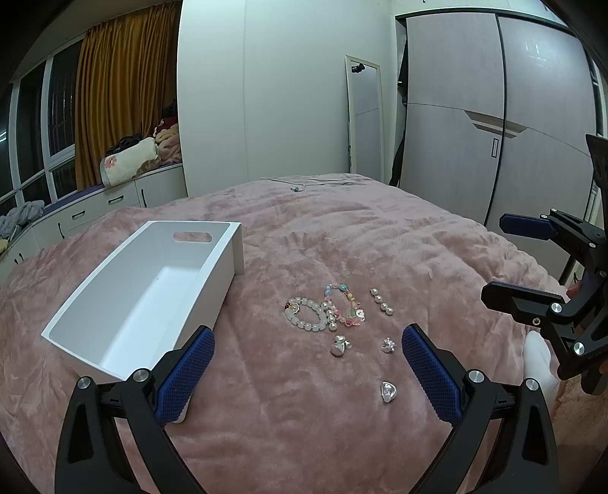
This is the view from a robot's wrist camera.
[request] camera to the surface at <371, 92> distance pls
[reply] approx. 151.5 cm
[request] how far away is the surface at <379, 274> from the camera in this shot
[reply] approx. 41.1 cm
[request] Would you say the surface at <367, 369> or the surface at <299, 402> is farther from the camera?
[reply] the surface at <367, 369>
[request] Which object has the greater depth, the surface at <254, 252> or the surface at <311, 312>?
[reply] the surface at <254, 252>
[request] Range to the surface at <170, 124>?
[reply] approx. 127.2 cm
